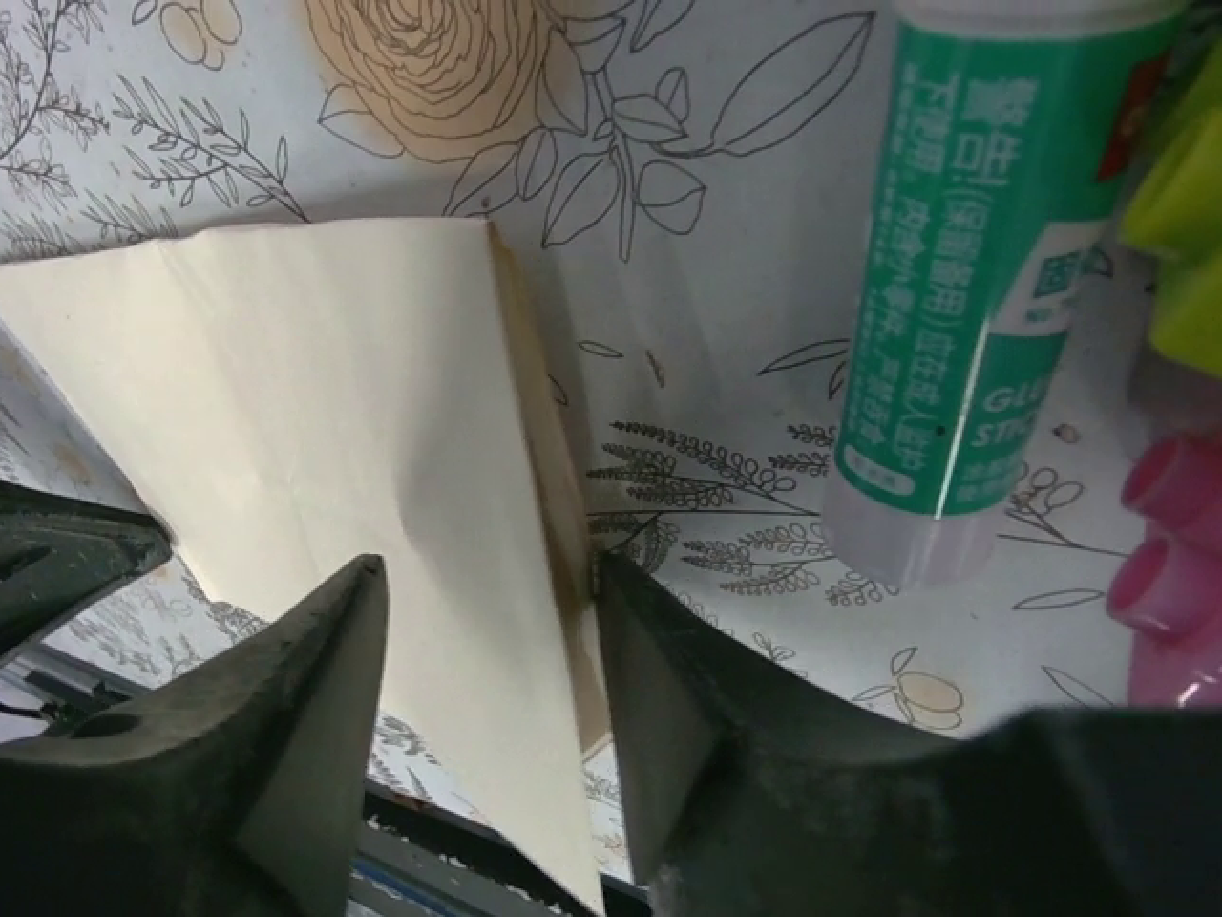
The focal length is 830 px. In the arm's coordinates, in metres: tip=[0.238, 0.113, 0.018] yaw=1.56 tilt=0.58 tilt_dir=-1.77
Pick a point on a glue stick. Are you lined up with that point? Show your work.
Glue stick: at (1030, 75)
Going straight down, the gripper lands at: (512, 542)
Error right in the image ≈ 0.052 m
Error up in the image ≈ 0.096 m
Image right, in the arm's axes = (cos(yaw), sin(yaw)) = (cos(1.56), sin(1.56)) = (0.011, 1.000)
Image up, in the arm's axes = (-sin(yaw), cos(yaw)) = (-1.000, 0.011)
Move = error right × image right + error up × image up = 0.052 × (0.011, 1.000) + 0.096 × (-1.000, 0.011) = (-0.095, 0.053) m
Target = tip + move = (0.238, 0.113) + (-0.095, 0.053) = (0.143, 0.166) m
Distance to move = √((-0.095)² + 0.053²) = 0.109 m
Lined up (within 0.02 m)? 0.109 ≥ 0.02, so no
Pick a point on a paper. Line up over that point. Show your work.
Paper: at (275, 362)
Going straight down, the gripper lands at: (512, 542)
Error right in the image ≈ -0.060 m
Error up in the image ≈ 0.013 m
Image right, in the arm's axes = (cos(yaw), sin(yaw)) = (cos(1.56), sin(1.56)) = (0.011, 1.000)
Image up, in the arm's axes = (-sin(yaw), cos(yaw)) = (-1.000, 0.011)
Move = error right × image right + error up × image up = -0.060 × (0.011, 1.000) + 0.013 × (-1.000, 0.011) = (-0.014, -0.060) m
Target = tip + move = (0.238, 0.113) + (-0.014, -0.060) = (0.224, 0.053) m
Distance to move = √((-0.014)² + (-0.060)²) = 0.062 m
Lined up before the move (within 0.02 m)? 0.062 ≥ 0.02, so no
